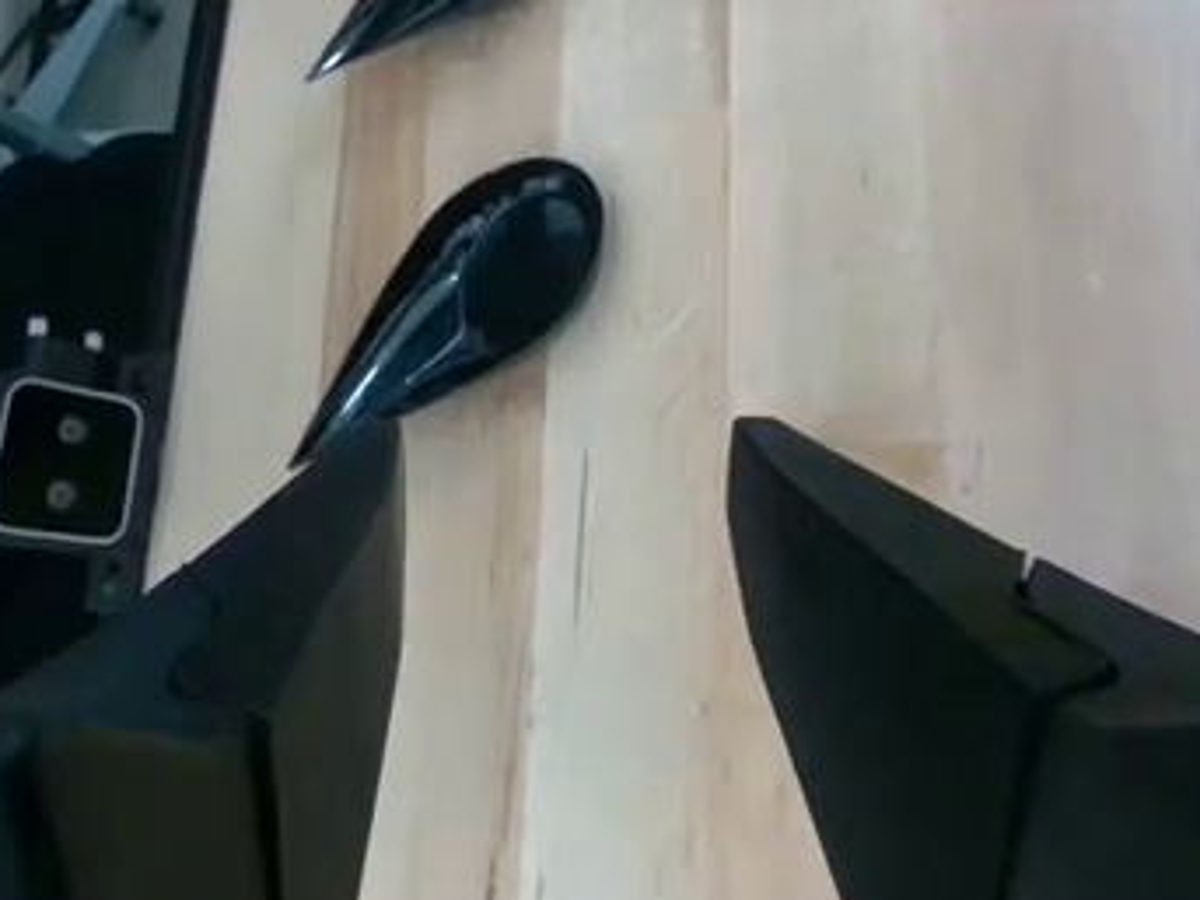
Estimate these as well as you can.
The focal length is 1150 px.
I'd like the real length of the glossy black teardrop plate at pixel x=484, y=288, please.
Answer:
9.6 centimetres
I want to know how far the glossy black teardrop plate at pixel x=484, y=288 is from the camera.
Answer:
26.9 centimetres
